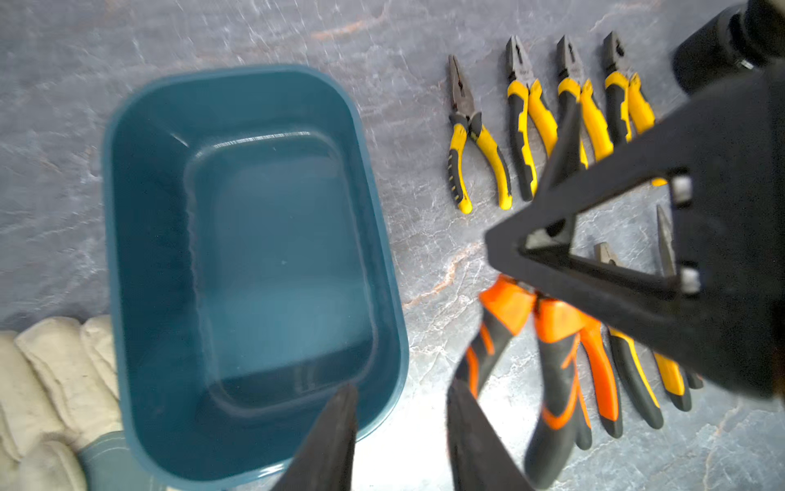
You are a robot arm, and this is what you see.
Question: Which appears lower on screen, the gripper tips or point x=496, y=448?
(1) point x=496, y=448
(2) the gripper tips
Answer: 1

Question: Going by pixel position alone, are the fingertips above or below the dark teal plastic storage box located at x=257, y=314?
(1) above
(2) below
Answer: 2

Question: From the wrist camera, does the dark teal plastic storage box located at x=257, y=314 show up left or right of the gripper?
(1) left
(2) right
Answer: 1

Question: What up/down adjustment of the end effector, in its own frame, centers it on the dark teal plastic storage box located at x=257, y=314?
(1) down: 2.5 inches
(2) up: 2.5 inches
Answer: 1

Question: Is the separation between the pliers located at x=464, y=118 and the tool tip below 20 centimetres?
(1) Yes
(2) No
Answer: 2

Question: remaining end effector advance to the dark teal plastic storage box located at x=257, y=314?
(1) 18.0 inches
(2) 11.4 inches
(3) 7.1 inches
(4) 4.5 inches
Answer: 4

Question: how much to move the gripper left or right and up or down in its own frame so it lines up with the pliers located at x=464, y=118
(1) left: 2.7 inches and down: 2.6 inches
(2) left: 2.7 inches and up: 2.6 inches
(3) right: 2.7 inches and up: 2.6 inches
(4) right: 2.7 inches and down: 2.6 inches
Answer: 3

